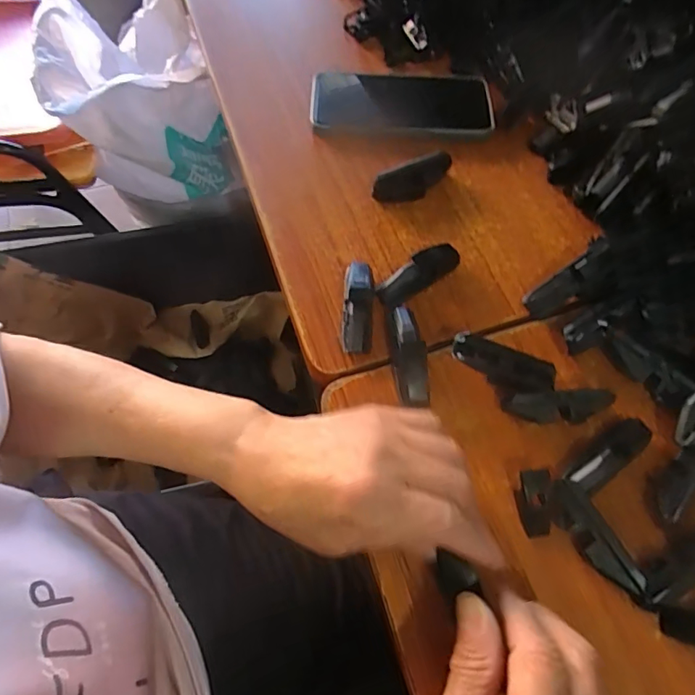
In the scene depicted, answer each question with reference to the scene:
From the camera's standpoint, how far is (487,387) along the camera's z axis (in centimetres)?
34.2

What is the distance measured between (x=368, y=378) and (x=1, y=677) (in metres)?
0.239

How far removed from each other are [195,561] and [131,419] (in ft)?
0.582

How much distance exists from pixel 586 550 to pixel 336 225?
0.956 ft

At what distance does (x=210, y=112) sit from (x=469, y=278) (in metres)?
0.530

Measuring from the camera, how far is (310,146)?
45.2 centimetres

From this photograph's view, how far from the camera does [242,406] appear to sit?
303 millimetres

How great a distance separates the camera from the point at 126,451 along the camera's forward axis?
0.301m

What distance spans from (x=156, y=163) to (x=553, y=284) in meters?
0.542

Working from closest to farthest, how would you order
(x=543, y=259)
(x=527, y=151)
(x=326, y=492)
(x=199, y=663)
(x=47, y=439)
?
(x=326, y=492)
(x=47, y=439)
(x=199, y=663)
(x=543, y=259)
(x=527, y=151)

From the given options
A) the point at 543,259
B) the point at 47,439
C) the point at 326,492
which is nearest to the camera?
the point at 326,492

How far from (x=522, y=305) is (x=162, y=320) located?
74.7cm

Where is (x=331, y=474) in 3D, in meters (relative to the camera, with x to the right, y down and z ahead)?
(-0.008, 0.064, 0.248)

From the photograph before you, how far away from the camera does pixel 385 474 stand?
9.62 inches

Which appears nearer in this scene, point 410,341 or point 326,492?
point 326,492

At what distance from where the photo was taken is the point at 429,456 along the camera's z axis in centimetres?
26.3

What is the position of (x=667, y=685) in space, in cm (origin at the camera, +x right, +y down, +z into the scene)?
(18.0, 18.9, 27.5)

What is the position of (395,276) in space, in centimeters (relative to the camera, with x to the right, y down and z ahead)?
(3.5, -5.3, 36.3)

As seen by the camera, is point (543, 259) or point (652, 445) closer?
point (652, 445)

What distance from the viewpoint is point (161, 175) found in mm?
686

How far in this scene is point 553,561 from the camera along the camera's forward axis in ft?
0.983

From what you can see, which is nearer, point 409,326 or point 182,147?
point 409,326

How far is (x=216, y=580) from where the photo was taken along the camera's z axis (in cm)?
40.7
